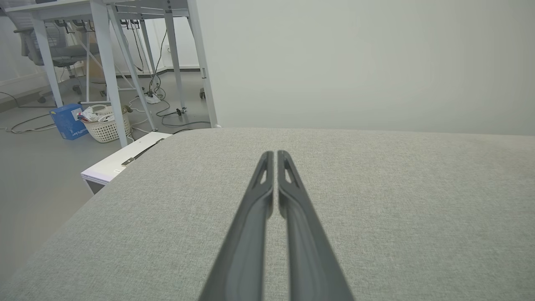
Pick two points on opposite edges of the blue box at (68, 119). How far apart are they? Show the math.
Actual size ≈ 22.9 cm
Edges: (64, 105), (75, 138)
Apparent size = √((75 - 64)² + (138 - 105)²) = 35 px
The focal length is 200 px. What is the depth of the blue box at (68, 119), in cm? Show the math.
Depth = focal length · actual size / apparent size = 200 · 22.9 / 35 = 130.9 cm
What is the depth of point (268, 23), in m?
0.58
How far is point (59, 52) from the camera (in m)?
1.88
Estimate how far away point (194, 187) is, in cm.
31.7
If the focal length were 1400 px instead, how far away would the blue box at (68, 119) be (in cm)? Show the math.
Depth = focal length · actual size / apparent size = 1400 · 22.9 / 35 = 916.0 cm
